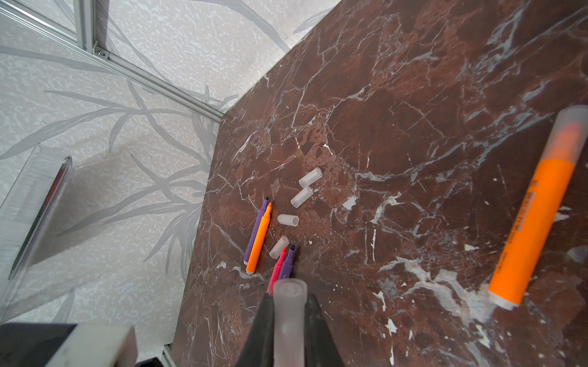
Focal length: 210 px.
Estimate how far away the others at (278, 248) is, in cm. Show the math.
Actual size ≈ 4.0 cm
Edge pixels: (271, 257), (287, 237)
Size in the image = √((287 − 271)² + (257 − 237)²) = 26 px
Distance = focal length × actual size ÷ size in the image = 210 × 4.0 ÷ 26 = 32.3 cm
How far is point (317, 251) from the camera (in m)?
0.280
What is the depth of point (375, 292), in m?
0.211
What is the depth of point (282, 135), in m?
0.422
